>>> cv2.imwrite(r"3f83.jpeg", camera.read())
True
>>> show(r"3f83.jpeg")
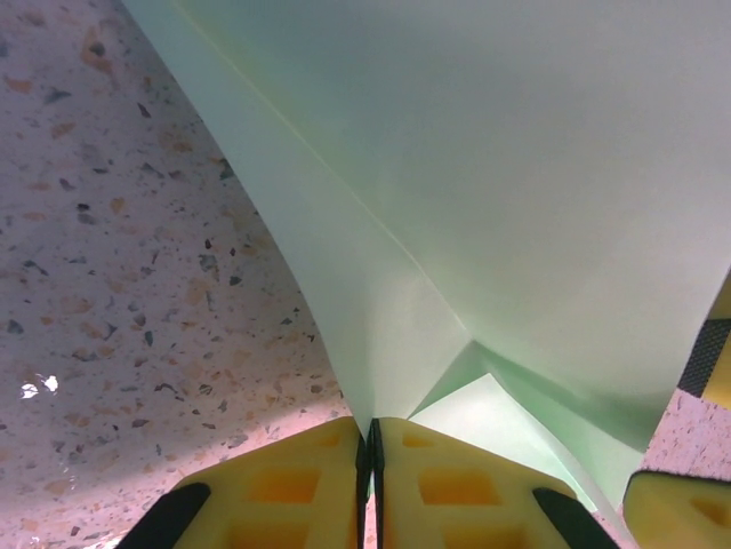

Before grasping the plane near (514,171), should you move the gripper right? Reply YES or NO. YES
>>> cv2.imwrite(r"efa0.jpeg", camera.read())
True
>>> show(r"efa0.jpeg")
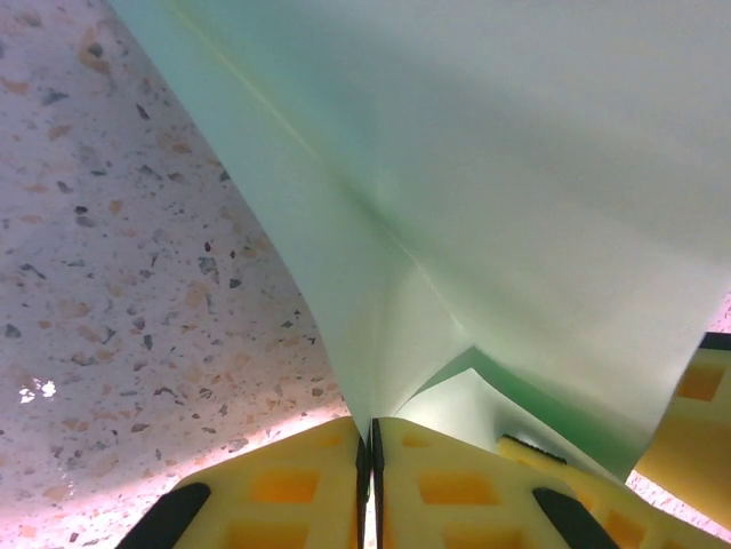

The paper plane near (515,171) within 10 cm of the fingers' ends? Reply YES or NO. YES
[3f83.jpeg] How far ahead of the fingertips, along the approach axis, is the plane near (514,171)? 3.9 cm
